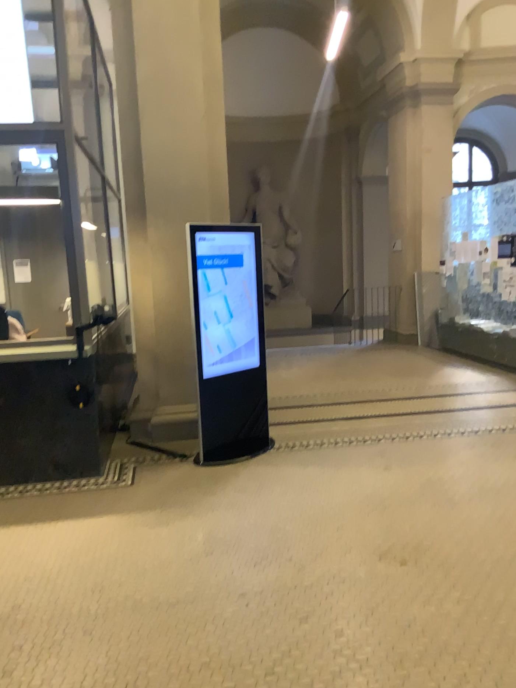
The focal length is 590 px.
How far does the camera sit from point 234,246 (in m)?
4.66

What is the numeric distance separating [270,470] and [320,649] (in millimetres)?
1995

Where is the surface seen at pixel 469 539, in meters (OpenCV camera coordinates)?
(1.13, 1.04, 3.14)

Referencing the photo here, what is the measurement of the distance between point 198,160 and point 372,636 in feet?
12.8

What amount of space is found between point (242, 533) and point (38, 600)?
110 centimetres

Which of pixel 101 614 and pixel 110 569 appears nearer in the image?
pixel 101 614

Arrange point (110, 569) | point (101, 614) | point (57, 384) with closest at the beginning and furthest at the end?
point (101, 614) < point (110, 569) < point (57, 384)

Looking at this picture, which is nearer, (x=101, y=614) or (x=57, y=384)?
(x=101, y=614)

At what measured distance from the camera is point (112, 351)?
433 cm

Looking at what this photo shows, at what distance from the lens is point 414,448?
4617 millimetres

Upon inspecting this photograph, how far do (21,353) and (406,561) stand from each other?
288 cm

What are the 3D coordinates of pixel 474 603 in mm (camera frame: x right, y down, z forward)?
(947, 1129, 2566)

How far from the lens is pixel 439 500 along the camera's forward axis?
3640mm

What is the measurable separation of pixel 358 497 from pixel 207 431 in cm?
129

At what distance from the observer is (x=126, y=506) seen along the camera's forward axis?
12.4ft

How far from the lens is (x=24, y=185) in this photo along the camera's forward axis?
4.51 m

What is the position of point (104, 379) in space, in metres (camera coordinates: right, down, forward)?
(-1.14, 0.26, 4.35)

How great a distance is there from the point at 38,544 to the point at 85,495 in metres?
0.69

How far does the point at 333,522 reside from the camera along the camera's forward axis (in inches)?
134

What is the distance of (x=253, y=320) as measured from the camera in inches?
193

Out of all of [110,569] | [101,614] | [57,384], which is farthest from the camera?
[57,384]

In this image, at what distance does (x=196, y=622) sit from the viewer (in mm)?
2516

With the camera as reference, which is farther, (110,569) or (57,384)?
(57,384)
